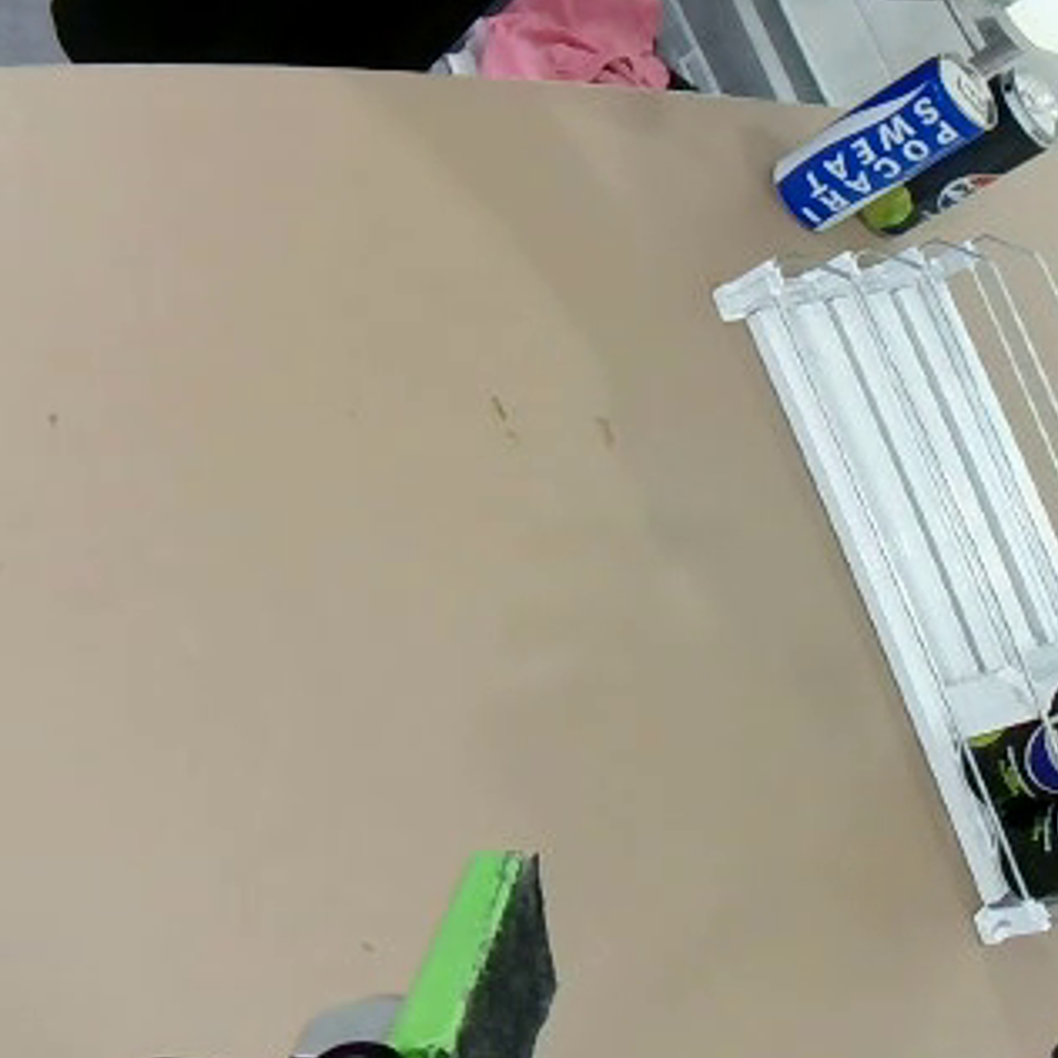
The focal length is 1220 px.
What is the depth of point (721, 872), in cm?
50.7
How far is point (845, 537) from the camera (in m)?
0.632
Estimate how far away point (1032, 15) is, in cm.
119.0
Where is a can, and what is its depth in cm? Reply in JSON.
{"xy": [932, 112], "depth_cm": 63.8}
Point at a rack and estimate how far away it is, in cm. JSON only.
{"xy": [945, 400], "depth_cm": 74.5}
